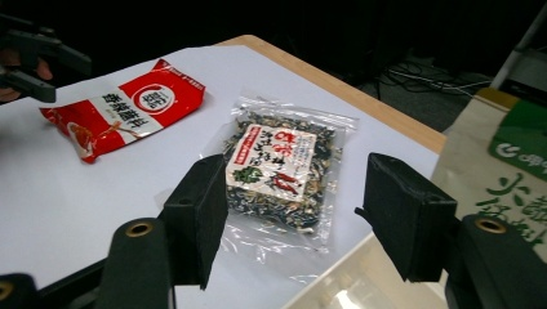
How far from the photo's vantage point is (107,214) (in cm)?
32.1

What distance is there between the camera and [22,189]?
345 millimetres

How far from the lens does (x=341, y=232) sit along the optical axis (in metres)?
0.308

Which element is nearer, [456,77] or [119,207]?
[119,207]

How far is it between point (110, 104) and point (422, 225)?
0.498 meters

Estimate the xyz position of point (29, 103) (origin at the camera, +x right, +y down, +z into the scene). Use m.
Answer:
(-0.411, -0.086, 0.469)

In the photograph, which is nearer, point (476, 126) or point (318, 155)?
point (476, 126)

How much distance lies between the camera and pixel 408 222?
0.073 meters

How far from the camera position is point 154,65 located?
0.565m

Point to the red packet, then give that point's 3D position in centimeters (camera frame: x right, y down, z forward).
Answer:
(128,107), at (-23.7, -7.7, 45.7)

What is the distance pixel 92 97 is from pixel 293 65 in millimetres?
387

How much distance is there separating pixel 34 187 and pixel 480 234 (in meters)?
0.449

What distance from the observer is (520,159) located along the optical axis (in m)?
0.198

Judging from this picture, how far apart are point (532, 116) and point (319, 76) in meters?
0.421

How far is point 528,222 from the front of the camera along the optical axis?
0.208m

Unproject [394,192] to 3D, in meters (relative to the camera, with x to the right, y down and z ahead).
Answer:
(0.035, 0.011, 0.080)

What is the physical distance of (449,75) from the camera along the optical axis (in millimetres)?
1836

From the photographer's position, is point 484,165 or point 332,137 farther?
point 332,137
